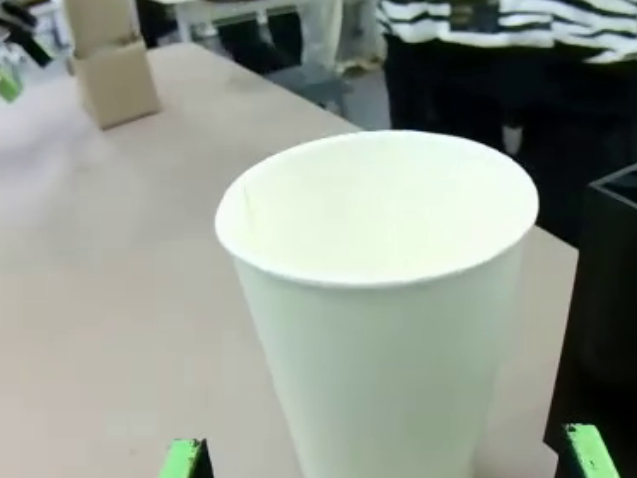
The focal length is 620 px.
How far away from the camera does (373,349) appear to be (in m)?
0.147

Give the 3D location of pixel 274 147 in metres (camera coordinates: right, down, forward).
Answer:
(-0.045, -0.092, 0.622)

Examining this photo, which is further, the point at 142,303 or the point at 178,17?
the point at 178,17

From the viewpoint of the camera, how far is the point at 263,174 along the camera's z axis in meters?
0.192

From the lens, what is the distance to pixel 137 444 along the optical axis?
1.013 feet

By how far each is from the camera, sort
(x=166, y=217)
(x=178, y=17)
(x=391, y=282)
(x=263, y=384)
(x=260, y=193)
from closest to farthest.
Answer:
1. (x=391, y=282)
2. (x=260, y=193)
3. (x=263, y=384)
4. (x=166, y=217)
5. (x=178, y=17)

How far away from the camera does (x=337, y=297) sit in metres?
0.139

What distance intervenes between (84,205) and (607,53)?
0.518 metres

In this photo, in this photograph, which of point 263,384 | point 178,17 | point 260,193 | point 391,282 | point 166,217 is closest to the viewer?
point 391,282

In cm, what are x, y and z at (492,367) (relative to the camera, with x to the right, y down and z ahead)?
(5.1, 3.7, 17.4)

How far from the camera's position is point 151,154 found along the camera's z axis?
65.0 cm

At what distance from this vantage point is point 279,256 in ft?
0.645

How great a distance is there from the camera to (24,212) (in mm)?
568

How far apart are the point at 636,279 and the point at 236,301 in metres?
0.267

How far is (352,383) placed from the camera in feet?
0.512

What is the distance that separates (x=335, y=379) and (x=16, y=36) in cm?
66.3

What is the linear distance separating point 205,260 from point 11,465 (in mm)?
208

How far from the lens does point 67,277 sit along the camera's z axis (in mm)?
458

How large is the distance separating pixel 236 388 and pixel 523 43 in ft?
1.414

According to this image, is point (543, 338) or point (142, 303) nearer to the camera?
point (543, 338)

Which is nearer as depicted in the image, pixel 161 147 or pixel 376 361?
pixel 376 361

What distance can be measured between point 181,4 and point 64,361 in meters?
1.569

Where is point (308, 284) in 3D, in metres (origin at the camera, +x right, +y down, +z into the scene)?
(-0.002, 0.010, 0.140)
